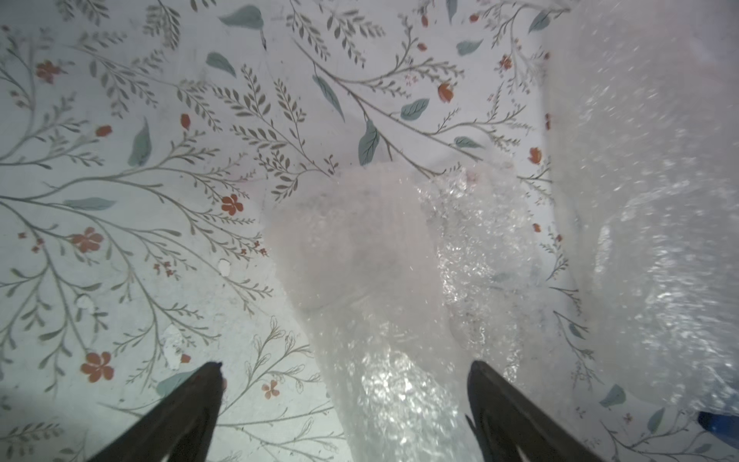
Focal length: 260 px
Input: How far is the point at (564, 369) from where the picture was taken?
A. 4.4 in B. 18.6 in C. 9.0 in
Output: C
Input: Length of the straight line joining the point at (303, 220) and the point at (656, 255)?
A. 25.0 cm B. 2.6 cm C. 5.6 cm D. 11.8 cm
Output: A
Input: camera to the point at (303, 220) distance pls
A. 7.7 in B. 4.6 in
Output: A
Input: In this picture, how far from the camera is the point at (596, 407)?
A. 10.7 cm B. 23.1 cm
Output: B
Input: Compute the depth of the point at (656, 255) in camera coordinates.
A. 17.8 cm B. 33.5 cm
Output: A
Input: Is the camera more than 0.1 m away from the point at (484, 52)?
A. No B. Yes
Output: B
